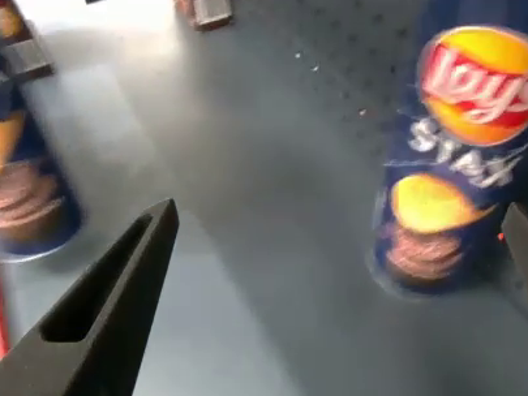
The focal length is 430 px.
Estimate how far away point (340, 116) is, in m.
0.397
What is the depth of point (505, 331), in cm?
28.1
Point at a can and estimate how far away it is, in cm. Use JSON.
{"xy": [505, 41], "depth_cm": 15.0}
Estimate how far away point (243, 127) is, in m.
0.395
